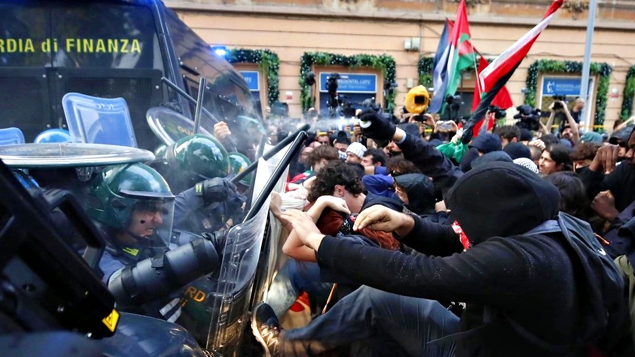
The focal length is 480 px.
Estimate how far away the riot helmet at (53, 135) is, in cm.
325.4
